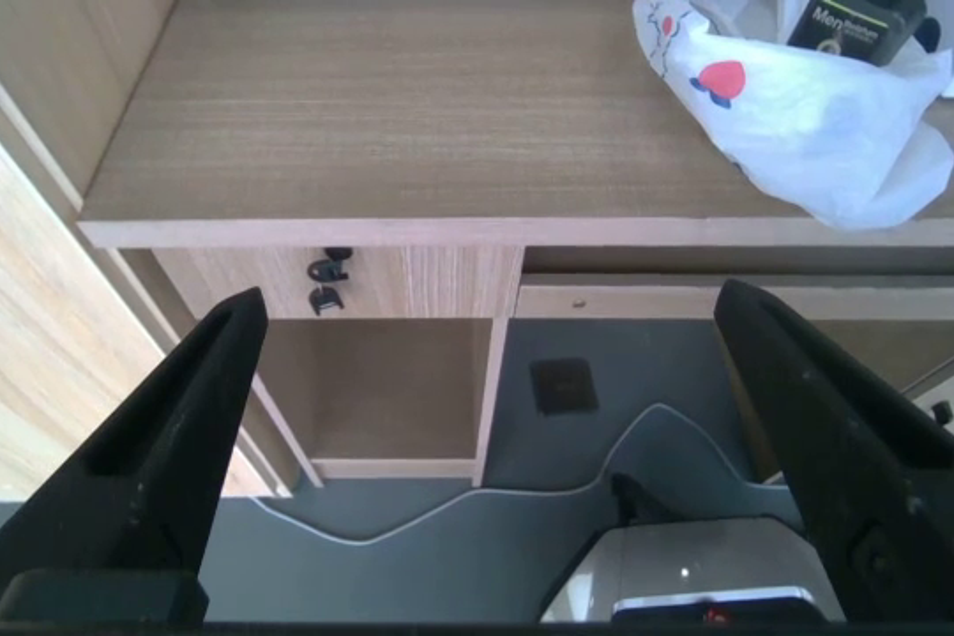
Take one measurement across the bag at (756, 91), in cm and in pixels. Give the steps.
Actual size ≈ 21.9 cm
Edges: (643, 51), (952, 161)
Size in the image = sqrt((952 - 643)^2 + (161 - 51)^2) = 328 px
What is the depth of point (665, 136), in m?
0.453
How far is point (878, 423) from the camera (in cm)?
9.3
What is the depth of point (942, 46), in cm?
46.8
